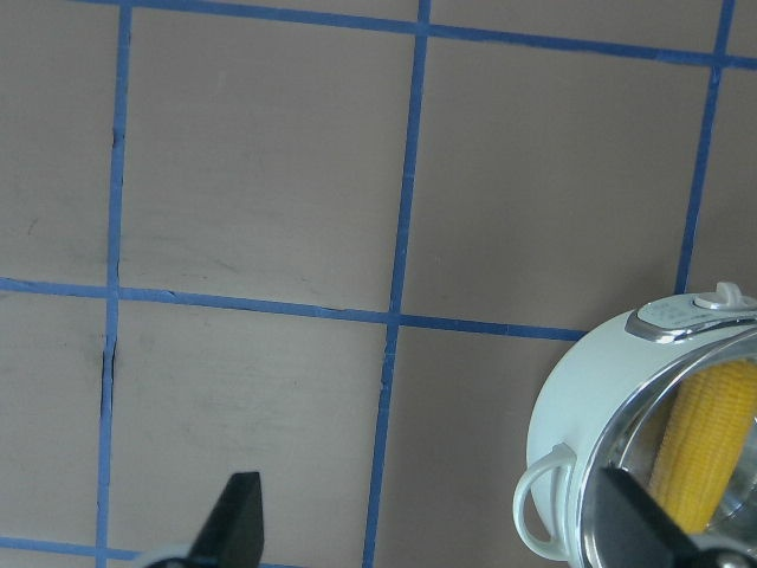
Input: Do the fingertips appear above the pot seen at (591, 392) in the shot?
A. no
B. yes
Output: A
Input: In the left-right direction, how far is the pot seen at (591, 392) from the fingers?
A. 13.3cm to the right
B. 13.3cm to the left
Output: A
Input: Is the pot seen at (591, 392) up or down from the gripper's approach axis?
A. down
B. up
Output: A
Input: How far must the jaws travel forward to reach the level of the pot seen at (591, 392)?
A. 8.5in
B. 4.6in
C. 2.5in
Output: A
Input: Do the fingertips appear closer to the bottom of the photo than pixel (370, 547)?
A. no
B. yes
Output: A
